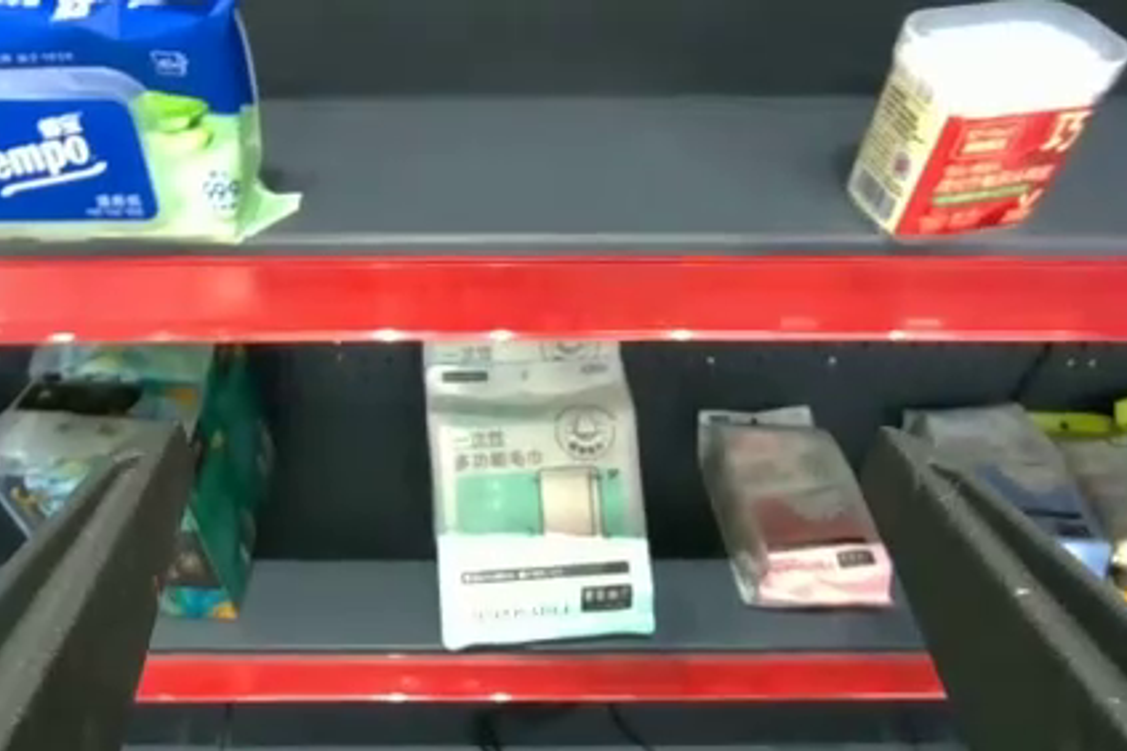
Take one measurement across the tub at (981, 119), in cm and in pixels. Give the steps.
Actual size ≈ 8.8 cm
Endpoints: (893, 61), (1058, 169)
Size in pixels = √((1058 - 893)² + (169 - 61)²) = 197 px
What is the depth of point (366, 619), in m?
0.739
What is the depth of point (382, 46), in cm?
52.5
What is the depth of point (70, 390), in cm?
62.9
